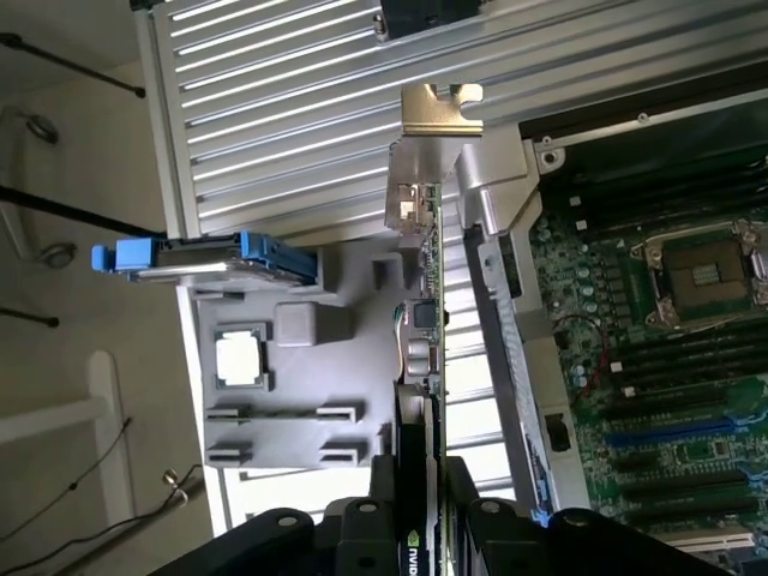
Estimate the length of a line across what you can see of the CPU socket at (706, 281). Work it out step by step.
Physical size ≈ 7.6 cm
Edges: (696, 228), (714, 323)
Size in pixels = √((714 − 696)² + (323 − 228)²) = 97 px
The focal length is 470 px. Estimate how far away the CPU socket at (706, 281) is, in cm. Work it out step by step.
Depth = focal length × physical size ÷ size in pixels = 470 × 7.6 ÷ 97 = 36.8 cm
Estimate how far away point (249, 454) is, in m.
0.441
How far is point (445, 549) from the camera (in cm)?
12.6
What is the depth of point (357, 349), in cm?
43.6
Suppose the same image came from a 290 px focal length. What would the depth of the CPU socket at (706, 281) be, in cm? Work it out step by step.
Depth = focal length × physical size ÷ size in pixels = 290 × 7.6 ÷ 97 = 22.7 cm
